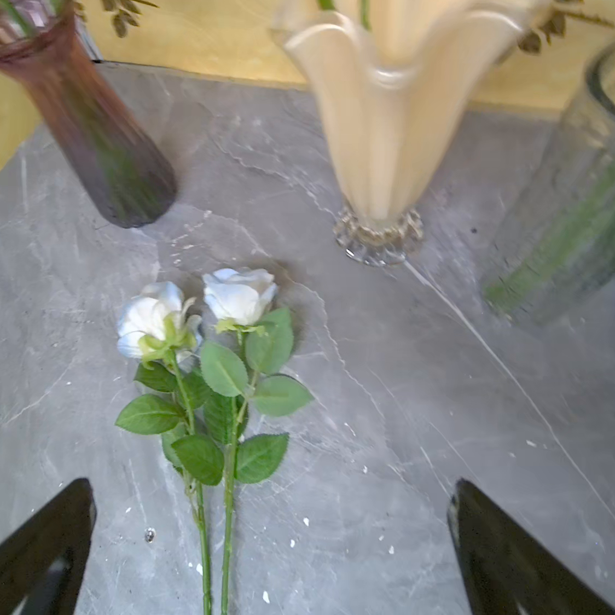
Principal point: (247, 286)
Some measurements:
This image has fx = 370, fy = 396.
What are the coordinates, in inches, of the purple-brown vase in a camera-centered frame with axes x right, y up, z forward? (-6.0, 4.6, 15.6)
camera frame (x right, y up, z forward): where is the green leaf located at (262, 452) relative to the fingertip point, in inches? (-0.1, -3.2, 8.8)
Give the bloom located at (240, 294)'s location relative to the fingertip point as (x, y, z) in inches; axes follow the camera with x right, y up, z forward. (-0.8, 1.8, 9.0)
